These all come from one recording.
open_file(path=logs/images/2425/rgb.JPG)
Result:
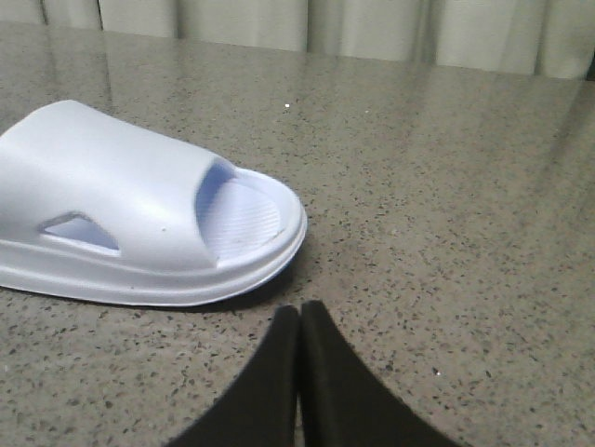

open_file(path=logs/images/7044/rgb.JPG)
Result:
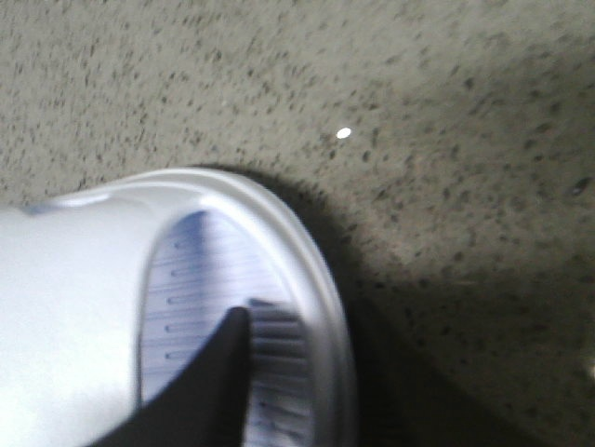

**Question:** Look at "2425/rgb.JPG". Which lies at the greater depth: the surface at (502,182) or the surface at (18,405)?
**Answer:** surface at (502,182)

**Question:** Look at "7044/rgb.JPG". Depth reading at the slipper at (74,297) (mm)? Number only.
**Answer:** 111

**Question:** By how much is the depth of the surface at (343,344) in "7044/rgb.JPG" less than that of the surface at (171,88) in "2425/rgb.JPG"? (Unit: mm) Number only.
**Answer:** 326

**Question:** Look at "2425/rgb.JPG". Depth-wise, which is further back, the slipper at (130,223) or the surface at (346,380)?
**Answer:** slipper at (130,223)

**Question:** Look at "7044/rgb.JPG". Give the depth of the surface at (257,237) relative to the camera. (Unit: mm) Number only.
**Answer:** 114

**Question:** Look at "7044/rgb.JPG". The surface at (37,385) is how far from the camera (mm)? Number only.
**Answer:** 109

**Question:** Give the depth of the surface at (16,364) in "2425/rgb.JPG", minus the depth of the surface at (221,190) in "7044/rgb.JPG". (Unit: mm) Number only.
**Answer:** 39

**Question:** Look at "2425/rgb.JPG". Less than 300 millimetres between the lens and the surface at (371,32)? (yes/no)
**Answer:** No

